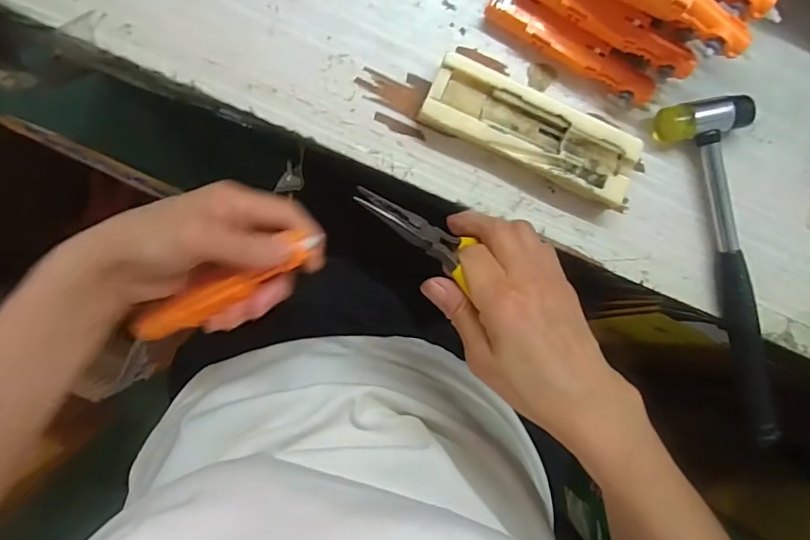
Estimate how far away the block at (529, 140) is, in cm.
33.1
